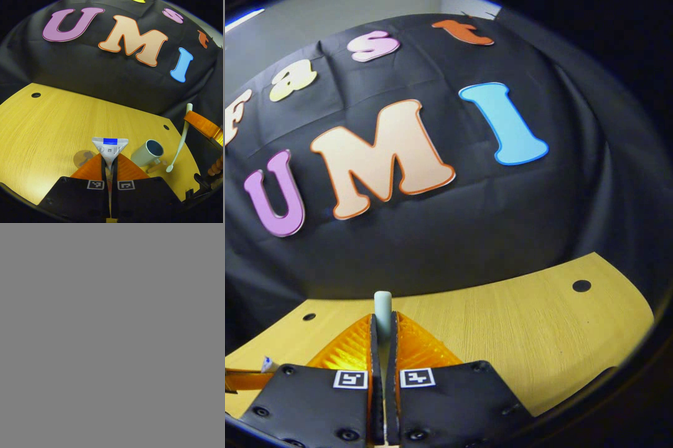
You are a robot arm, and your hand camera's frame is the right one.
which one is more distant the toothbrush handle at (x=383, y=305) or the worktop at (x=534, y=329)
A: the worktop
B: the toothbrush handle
A
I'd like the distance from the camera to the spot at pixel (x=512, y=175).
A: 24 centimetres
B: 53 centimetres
B
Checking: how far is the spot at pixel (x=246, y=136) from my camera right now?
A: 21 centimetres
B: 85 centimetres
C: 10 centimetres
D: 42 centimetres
D
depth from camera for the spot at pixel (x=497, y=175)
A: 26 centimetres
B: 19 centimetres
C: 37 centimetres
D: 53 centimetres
D
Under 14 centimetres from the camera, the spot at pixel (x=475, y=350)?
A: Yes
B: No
B
